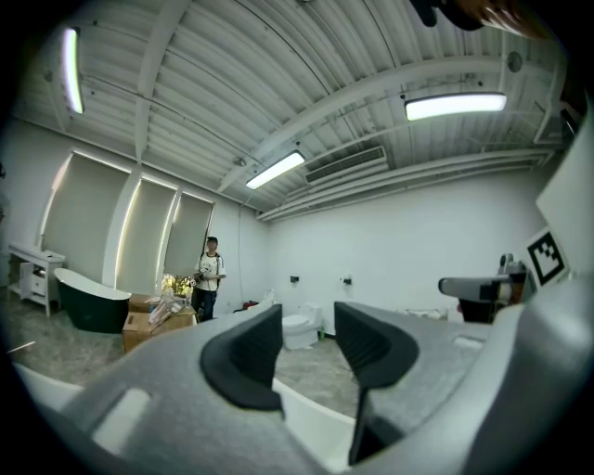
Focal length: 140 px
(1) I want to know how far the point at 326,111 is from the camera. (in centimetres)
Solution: 117.2 cm
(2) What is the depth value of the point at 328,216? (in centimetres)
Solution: 282.7 cm
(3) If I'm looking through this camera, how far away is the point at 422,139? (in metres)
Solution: 1.419 m
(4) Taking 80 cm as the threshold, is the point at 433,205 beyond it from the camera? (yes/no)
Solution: yes
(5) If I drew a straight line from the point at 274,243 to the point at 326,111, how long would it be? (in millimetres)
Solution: 3047 mm
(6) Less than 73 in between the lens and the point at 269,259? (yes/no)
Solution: no
